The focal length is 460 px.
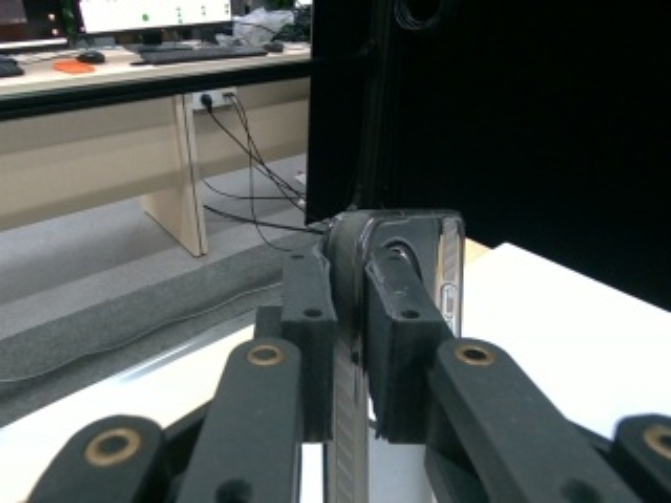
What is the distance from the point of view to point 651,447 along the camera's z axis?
5.7 centimetres

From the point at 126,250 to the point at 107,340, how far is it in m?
0.564

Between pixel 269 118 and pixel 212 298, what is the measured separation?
71.7 centimetres

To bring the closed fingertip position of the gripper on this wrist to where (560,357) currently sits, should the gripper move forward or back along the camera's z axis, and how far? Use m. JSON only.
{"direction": "forward", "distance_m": 0.367}

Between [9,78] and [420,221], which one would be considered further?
[9,78]

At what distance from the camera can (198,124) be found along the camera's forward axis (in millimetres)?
1566

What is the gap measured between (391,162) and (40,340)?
127.2cm

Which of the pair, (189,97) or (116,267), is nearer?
(189,97)

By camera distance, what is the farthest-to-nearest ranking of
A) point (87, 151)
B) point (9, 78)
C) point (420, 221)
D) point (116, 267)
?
point (116, 267) > point (87, 151) > point (9, 78) > point (420, 221)

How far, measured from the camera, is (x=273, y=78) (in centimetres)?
121.1

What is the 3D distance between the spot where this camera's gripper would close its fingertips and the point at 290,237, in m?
1.869

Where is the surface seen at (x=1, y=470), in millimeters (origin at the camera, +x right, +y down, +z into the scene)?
(-283, 186, 363)

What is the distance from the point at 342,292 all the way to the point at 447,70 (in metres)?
1.295

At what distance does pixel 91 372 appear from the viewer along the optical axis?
128.8cm

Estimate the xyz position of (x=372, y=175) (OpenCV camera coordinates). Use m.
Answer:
(0.120, -0.255, 1.533)

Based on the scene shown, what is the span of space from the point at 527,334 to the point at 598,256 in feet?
2.386

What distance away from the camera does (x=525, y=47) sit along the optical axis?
109.1 centimetres

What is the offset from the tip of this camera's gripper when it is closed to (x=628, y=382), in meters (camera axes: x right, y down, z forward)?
(0.279, 0.119, 0.341)

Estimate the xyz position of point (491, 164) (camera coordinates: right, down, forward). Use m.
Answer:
(0.417, -0.234, 1.251)

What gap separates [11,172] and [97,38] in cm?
65.7

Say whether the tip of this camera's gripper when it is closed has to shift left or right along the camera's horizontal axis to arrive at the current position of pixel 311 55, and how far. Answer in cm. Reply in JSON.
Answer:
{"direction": "left", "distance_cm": 7.4}

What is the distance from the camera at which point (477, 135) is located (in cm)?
126.1

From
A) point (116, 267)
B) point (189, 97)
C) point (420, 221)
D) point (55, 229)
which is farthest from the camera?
point (55, 229)

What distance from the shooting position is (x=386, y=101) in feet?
4.634

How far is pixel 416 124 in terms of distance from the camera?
4.614ft

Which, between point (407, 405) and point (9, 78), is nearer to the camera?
point (407, 405)

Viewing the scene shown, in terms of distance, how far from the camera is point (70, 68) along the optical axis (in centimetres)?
134.2
